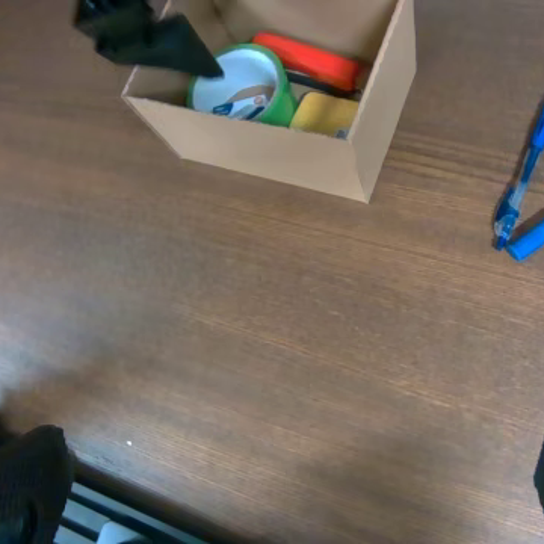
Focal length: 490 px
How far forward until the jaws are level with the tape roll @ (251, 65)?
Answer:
about 0.402 m
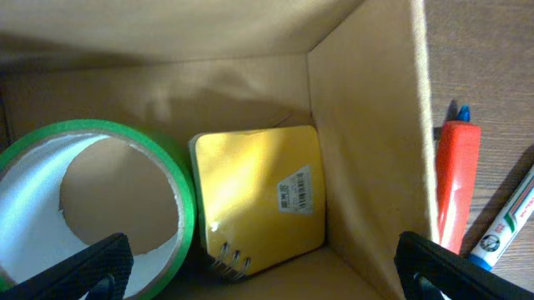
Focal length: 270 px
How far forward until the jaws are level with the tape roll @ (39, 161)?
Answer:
about 0.040 m
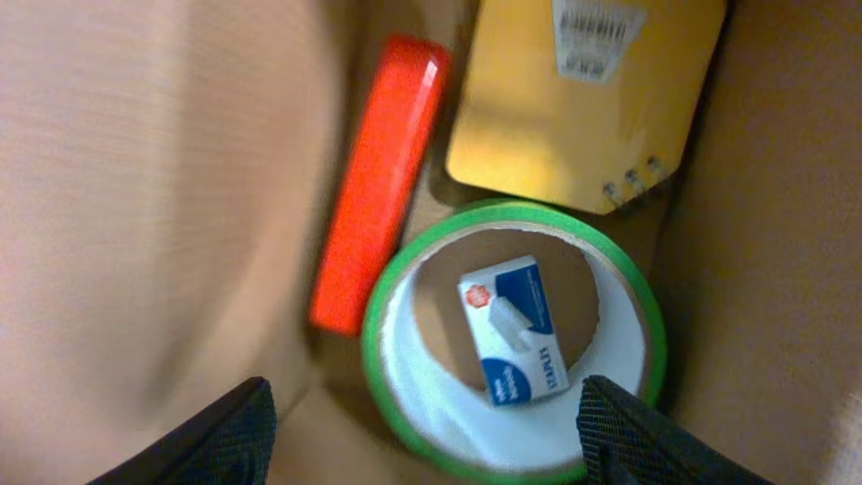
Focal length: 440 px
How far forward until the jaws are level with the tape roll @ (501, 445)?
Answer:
about 0.032 m
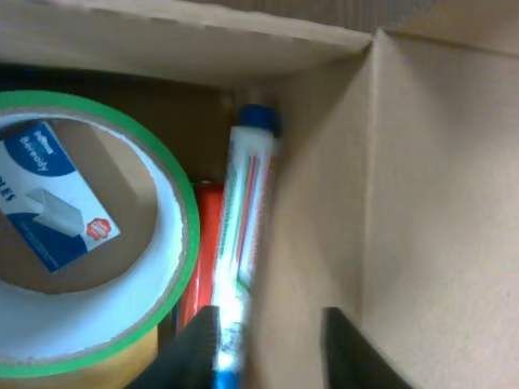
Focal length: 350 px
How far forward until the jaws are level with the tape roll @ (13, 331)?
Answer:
about 0.013 m
